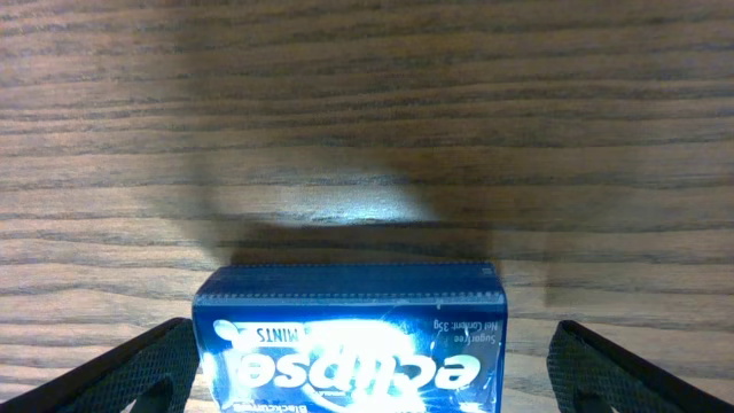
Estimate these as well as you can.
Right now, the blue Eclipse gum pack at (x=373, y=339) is 6 millimeters from the gripper tips.
